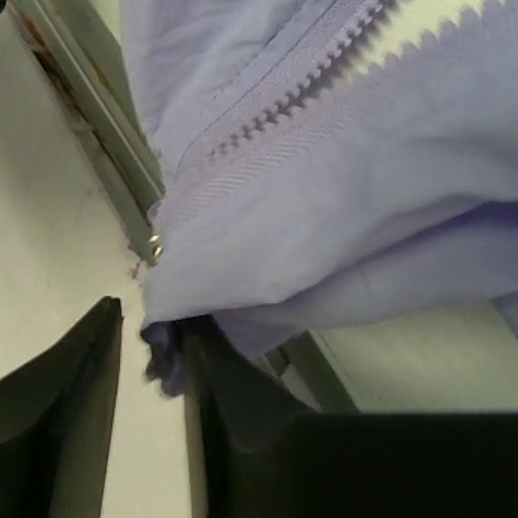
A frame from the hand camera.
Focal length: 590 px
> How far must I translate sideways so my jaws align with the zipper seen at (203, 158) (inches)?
right by 0.5
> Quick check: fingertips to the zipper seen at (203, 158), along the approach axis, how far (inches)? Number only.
1.4
